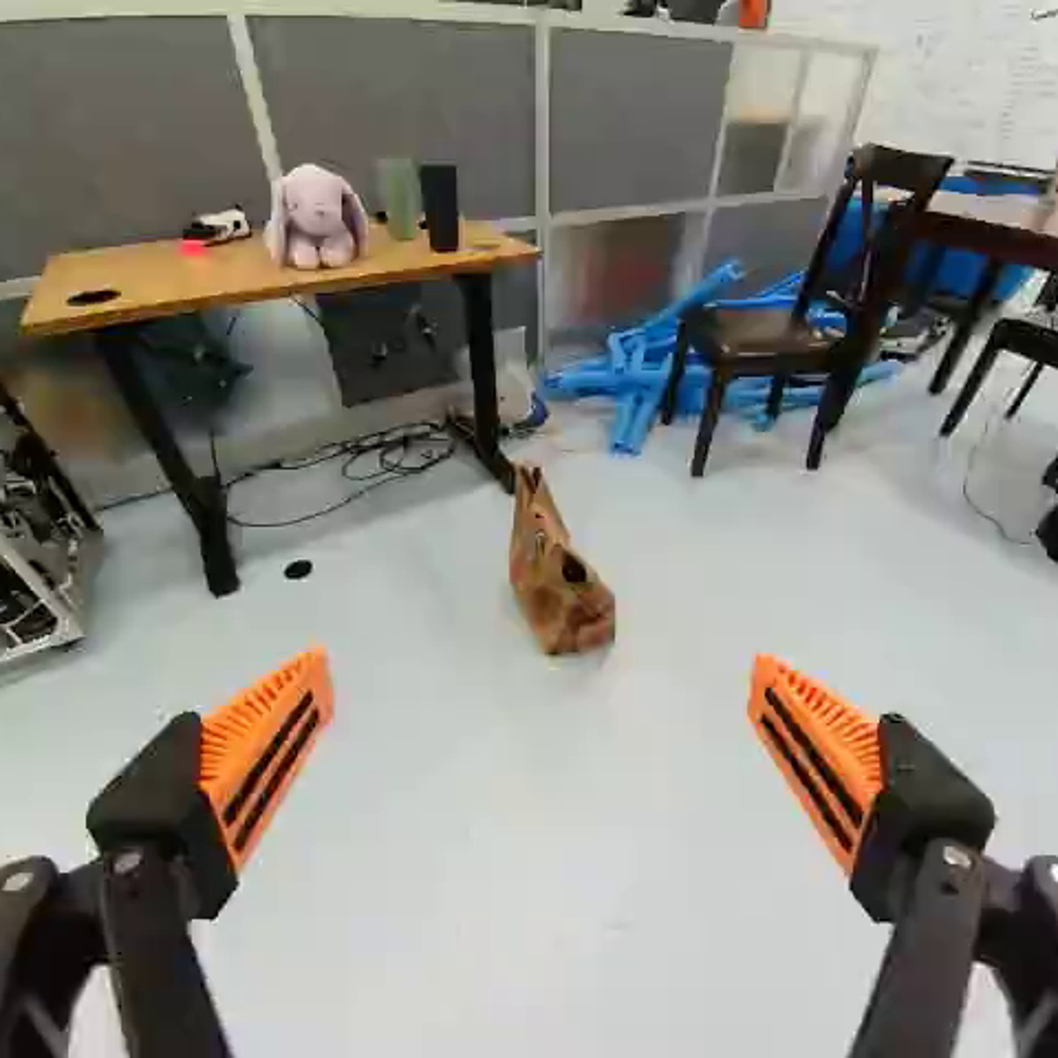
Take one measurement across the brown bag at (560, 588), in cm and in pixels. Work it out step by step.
Physical span ≈ 39.3 cm
Endpoints: (514, 495), (589, 647)
Span in the image = √((589 − 514)² + (647 − 495)²) = 169 px
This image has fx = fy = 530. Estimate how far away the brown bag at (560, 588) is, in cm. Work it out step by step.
Depth = focal length × physical span / span in the image = 530 × 39.3 / 169 = 123.2 cm
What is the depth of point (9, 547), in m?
1.039
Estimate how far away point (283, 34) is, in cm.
128.1
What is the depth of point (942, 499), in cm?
170.3
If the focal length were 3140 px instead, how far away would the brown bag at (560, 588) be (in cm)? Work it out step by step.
Depth = focal length × physical span / span in the image = 3140 × 39.3 / 169 = 730.2 cm
